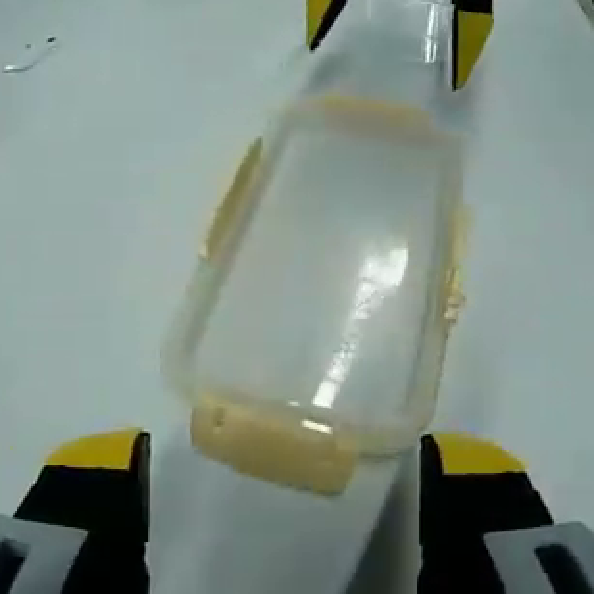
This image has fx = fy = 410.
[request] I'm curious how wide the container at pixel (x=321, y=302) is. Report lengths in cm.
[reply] It's about 11.4 cm across.
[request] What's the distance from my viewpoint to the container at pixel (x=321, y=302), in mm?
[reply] 171 mm or so.
